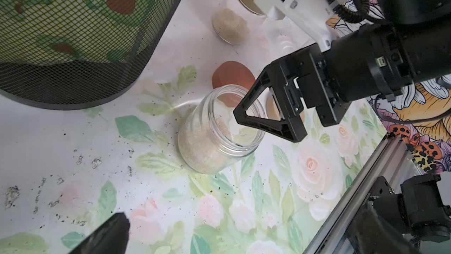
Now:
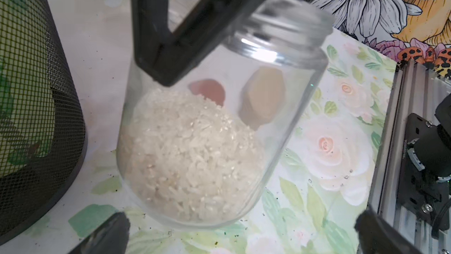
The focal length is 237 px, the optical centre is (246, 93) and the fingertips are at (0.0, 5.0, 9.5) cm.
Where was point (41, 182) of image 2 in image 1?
[111, 81]
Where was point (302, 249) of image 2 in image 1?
[267, 228]
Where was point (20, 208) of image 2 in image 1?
[89, 91]
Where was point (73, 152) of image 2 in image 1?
[137, 71]
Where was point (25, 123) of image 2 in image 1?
[137, 35]
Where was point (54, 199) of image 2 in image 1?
[111, 97]
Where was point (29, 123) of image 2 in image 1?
[135, 36]
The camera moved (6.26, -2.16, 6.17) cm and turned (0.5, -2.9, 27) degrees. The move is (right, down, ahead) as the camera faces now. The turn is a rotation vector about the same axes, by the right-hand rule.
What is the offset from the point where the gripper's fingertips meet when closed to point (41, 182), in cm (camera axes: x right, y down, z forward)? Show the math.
Same point in image 1: (111, 81)
Lens distortion: small
With the camera's turn undone = (111, 81) rotated by (-0.5, 2.9, -27) degrees = (135, 142)
Shift in x = 135 - 41 = 94 px
Pixels from centre = 135 - 246 = -111 px
Depth = (focal length * move right - pixels from centre * move ahead) / shift = (237 * 6.26 - (-111) * 6.17) / 94 = (1483.62 - (-684.87)) / 94 = 2168.49 / 94 = 23.1 cm
Right of the camera ≈ -20.0 cm
Down from the camera ≈ 8.2 cm
Offset = (right, down, depth) - fingertips = (-20.0, 8.2, 23.1) - (0.0, 5.0, 9.5) = (-20.0, 3.2, 13.6) cm
Between the fingers? no
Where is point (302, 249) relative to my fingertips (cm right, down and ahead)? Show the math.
Same point in image 1: (267, 228)
Lens distortion: small
With the camera's turn undone = (267, 228) rotated by (-0.5, 2.9, -27) degrees = (340, 205)
Shift in y = 205 - 249 = -44 px
Pixels from centre = 205 - 93 = 112 px
Depth = (focal length * move down - pixels from centre * move ahead) / shift = (237 * (-2.16) - 112 * 6.17) / (-44) = (-511.92 - 691.04) / (-44) = -1202.96 / (-44) = 27.3 cm
Right of the camera ≈ 6.4 cm
Down from the camera ≈ 17.0 cm
Offset = (right, down, depth) - fingertips = (6.4, 17.0, 27.3) - (0.0, 5.0, 9.5) = (6.4, 12.0, 17.8) cm
Between the fingers? no
